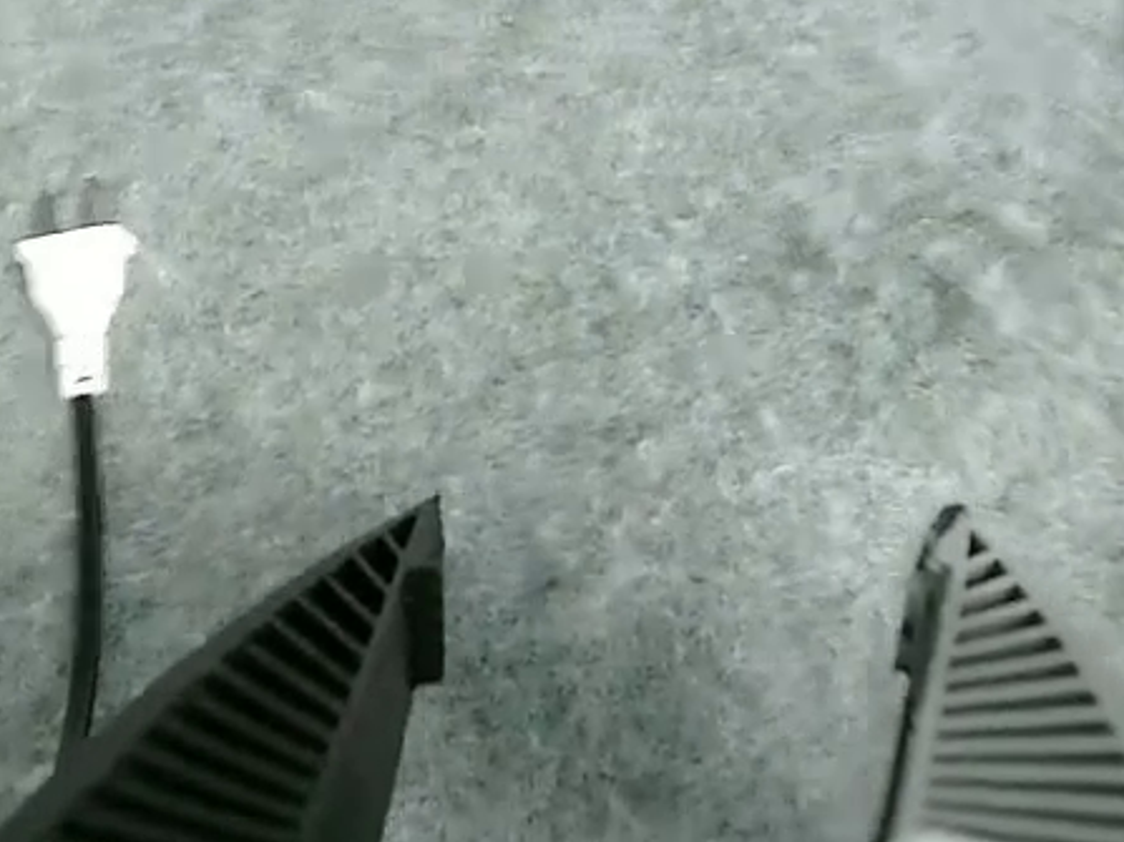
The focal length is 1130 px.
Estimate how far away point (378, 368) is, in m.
0.252
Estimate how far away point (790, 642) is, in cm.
22.1
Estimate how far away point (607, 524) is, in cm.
23.1
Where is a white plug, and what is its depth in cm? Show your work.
Pixel: (79, 262)
Edge pixels: (72, 228), (105, 391)
Size in the image = √((105 − 72)² + (391 − 228)²) = 166 px
Actual size ≈ 3.9 cm
Distance from the camera = focal length × actual size ÷ size in the image = 1130 × 3.9 ÷ 166 = 26.5 cm
